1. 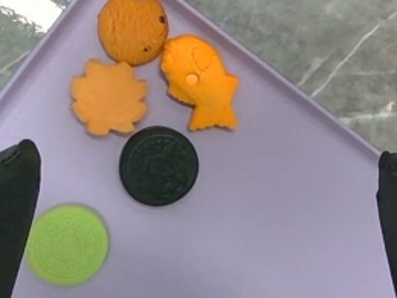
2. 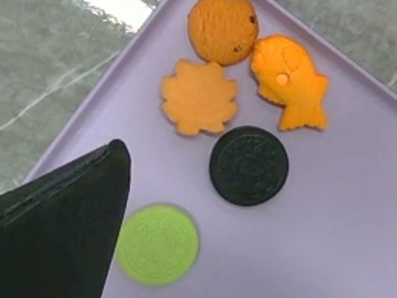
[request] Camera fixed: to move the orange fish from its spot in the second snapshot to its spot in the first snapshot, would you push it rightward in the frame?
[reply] No.
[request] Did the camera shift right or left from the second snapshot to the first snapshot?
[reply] Right.
